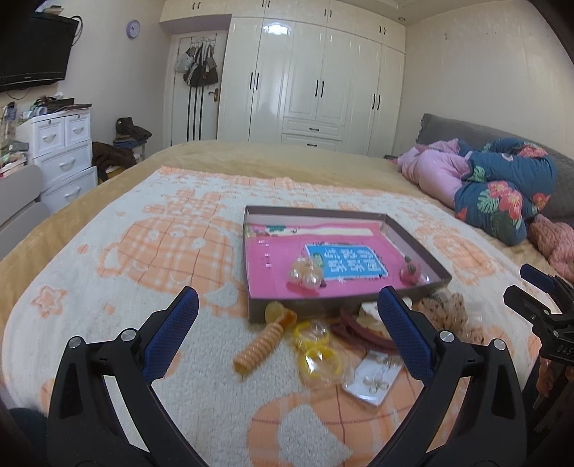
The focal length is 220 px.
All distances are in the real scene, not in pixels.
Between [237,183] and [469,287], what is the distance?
61.7 centimetres

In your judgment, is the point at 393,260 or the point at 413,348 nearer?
the point at 413,348

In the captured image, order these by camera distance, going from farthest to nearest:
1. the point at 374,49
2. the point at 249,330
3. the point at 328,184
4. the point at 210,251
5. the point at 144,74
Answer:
the point at 374,49 > the point at 144,74 > the point at 328,184 > the point at 210,251 > the point at 249,330

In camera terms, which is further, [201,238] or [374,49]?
[374,49]

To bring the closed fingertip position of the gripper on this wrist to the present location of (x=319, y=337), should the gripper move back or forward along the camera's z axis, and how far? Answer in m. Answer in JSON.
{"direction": "forward", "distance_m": 0.064}

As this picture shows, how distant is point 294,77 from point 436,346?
9.376ft

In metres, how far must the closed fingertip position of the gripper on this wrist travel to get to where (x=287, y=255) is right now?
0.204

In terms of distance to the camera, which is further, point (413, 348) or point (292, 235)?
point (292, 235)

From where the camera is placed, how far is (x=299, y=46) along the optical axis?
6.611 feet

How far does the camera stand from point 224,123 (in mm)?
2399

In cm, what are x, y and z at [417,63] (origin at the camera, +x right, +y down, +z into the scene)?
(169.5, -214.5, 187.8)

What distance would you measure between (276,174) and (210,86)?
2.717 metres

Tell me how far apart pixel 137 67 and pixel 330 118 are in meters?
2.485

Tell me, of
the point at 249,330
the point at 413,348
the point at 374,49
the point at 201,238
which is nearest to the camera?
the point at 413,348

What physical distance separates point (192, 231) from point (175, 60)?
3.444m

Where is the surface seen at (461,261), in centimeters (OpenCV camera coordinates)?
(38.4, 7.1, 37.2)

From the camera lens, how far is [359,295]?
0.222 metres

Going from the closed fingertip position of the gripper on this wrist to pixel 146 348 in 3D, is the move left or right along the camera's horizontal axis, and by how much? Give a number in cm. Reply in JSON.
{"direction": "left", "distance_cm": 4.9}

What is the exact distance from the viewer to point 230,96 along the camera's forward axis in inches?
88.86

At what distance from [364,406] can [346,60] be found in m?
3.108

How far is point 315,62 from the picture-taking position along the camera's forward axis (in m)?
2.138

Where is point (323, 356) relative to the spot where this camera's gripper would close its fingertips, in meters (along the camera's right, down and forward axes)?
(0.032, 0.077, 0.039)

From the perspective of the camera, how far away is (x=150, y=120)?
7.536ft

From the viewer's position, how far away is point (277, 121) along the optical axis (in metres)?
2.475

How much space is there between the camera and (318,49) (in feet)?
6.718

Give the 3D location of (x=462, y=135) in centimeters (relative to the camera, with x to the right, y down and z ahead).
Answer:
(150.2, -79.3, 131.5)

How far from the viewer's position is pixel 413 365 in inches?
2.47
